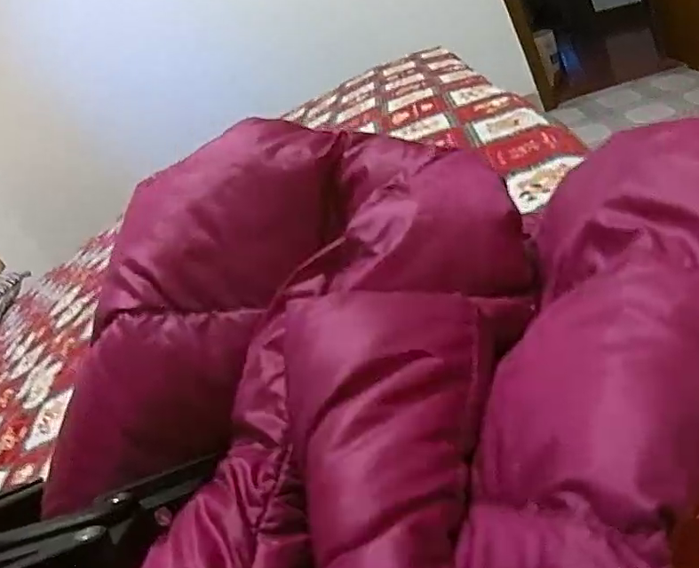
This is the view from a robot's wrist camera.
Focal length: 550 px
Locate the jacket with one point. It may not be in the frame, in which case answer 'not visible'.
column 415, row 427

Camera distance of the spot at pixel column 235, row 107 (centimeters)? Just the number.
225.5

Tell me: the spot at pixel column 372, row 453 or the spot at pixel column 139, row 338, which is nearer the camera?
spot at pixel column 372, row 453

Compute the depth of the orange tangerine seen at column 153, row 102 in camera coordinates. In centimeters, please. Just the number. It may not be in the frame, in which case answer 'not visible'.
not visible

